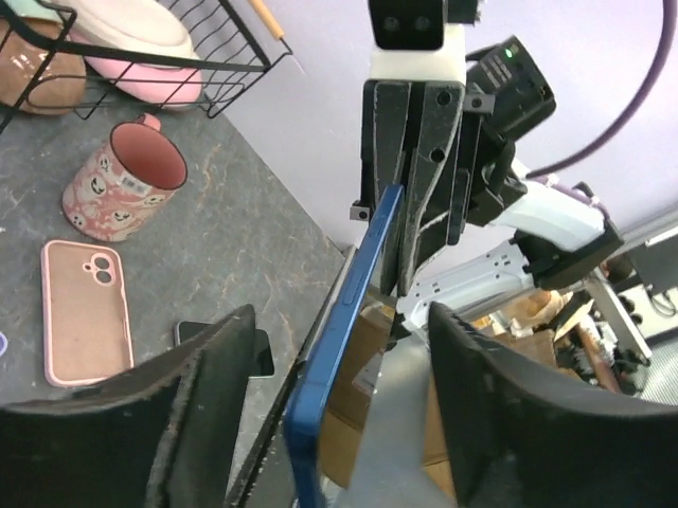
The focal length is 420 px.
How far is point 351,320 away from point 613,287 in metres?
1.131

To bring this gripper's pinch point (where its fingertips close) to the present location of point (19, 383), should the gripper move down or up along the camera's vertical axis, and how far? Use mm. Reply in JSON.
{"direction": "down", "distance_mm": 90}

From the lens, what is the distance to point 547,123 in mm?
760

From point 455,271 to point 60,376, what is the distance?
0.493 metres

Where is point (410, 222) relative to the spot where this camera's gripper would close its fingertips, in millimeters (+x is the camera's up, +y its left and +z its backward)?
(36, -36, -71)

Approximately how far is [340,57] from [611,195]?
0.601 meters

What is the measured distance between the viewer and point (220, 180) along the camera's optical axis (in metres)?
0.706

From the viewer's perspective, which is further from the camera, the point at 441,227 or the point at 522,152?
the point at 522,152

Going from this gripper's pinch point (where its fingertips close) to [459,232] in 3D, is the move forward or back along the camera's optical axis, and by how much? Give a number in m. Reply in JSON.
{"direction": "forward", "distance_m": 0.122}

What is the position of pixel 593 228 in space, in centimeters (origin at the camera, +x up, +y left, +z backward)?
(3.4, -29.7, -49.3)

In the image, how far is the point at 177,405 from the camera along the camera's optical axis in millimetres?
80

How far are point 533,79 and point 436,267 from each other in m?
0.660

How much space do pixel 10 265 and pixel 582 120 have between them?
2.859ft

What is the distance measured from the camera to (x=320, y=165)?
872 mm

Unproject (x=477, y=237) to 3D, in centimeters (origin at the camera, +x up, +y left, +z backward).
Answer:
(4.0, -27.9, -87.8)

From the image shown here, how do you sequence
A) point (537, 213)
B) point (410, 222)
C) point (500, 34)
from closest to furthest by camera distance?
point (410, 222), point (537, 213), point (500, 34)

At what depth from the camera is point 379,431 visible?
69.1 centimetres

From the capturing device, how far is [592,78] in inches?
28.10

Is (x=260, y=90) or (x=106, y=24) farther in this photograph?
(x=260, y=90)

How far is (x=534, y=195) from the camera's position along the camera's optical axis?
16.98 inches

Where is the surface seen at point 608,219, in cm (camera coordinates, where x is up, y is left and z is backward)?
(4.5, -32.1, -50.2)

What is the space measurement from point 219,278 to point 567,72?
26.62 inches

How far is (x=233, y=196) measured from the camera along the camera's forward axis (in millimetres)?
711

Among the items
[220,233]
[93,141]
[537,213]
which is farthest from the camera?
[220,233]

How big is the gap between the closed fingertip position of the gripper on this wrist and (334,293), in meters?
0.657

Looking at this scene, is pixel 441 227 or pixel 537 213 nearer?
pixel 441 227

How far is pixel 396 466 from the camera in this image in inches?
26.73
